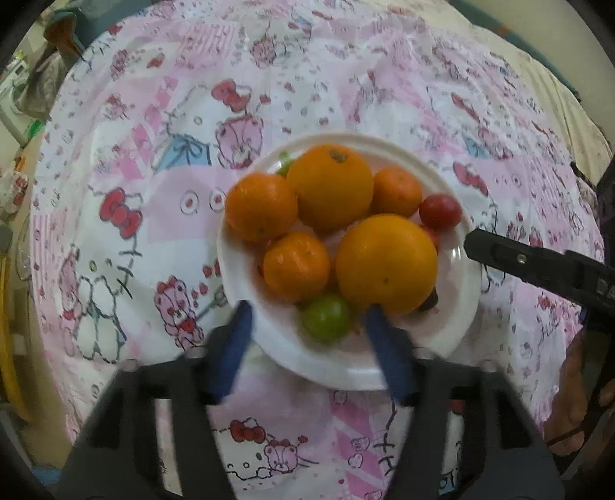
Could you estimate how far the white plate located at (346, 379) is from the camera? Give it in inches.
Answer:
4.6 inches, roughly.
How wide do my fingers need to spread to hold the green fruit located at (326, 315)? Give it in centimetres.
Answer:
Close to 3.2 centimetres.
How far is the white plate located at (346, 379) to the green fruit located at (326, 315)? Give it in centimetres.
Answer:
Close to 4.0 centimetres.
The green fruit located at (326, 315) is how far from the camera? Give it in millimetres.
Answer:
Depth: 133 millimetres.
